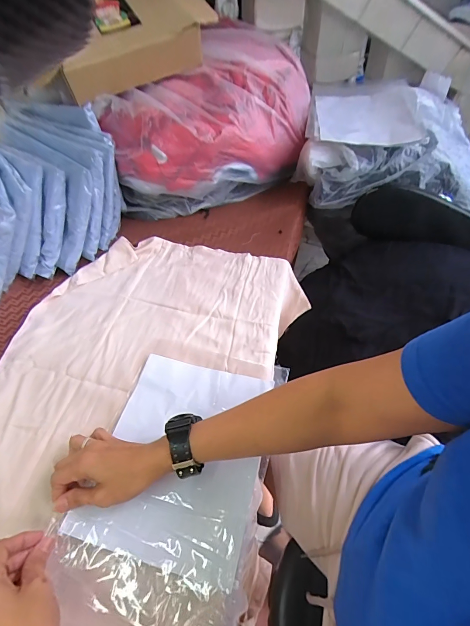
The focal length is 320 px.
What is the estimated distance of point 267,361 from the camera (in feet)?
1.681

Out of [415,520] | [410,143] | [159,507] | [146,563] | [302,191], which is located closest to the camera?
[415,520]

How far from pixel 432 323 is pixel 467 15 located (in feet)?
7.567

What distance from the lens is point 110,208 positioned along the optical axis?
2.144 ft

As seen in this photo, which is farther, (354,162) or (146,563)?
(354,162)

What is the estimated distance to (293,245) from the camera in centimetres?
71.0

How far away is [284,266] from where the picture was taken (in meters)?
0.652

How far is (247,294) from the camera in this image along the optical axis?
0.603m

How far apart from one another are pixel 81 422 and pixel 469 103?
1286 mm

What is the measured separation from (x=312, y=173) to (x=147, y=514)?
690mm

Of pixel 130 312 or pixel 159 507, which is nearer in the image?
pixel 159 507

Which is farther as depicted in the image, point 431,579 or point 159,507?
point 159,507

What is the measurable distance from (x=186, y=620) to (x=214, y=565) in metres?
0.051

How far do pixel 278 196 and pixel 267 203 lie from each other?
1.45 inches

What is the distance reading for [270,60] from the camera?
70.4cm

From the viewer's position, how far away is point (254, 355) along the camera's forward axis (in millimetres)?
522

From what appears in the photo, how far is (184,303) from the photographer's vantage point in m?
0.598

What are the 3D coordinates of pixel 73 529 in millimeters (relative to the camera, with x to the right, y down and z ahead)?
(-184, 247, 366)

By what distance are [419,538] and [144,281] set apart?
565mm

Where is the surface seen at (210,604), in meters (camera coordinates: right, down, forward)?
(-0.025, 0.301, 0.331)

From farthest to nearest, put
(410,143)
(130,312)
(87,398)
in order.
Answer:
(410,143) → (130,312) → (87,398)

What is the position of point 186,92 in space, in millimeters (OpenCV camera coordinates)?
(-96, -434, 632)

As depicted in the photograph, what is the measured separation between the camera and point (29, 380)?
0.513 m
